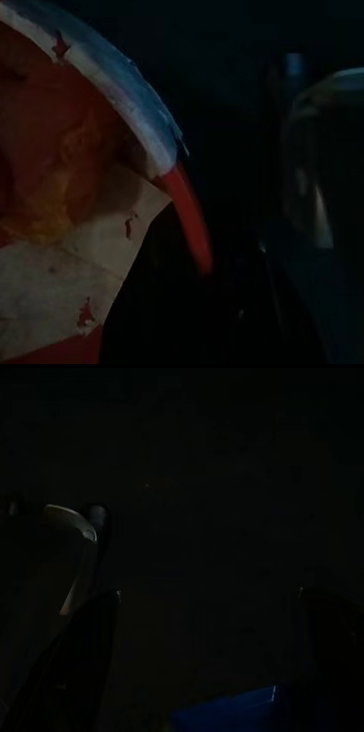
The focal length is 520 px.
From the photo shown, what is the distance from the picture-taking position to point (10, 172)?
0.131 meters

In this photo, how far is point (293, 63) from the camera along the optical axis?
63.1cm

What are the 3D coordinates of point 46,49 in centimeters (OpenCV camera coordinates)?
(-1.8, -1.7, 6.7)

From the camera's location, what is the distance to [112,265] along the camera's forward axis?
143 mm

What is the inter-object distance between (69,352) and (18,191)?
0.157 ft

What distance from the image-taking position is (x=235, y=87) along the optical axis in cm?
64.9

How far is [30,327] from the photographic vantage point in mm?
149

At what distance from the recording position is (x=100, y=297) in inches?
5.72

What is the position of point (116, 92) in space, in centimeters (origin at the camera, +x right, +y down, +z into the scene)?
(-0.9, -1.2, 7.1)

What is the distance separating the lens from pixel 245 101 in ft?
2.155

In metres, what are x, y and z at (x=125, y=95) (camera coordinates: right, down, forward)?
(-0.008, -0.012, 0.071)

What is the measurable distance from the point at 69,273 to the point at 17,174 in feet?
0.112

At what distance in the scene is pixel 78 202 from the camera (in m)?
0.132

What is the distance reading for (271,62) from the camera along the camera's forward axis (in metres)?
0.645
